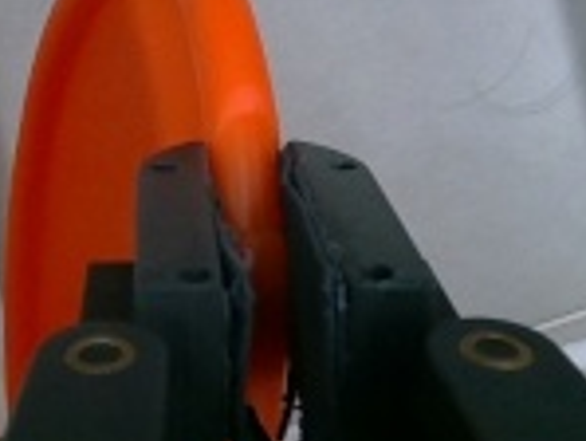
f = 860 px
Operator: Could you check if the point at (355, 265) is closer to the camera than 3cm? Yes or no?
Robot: no
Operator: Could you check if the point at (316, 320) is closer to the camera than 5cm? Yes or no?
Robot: no
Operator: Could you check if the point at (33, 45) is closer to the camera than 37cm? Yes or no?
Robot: yes
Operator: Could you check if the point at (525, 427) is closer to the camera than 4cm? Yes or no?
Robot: no
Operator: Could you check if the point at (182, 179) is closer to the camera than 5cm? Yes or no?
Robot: no
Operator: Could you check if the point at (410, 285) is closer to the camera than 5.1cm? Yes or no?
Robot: no
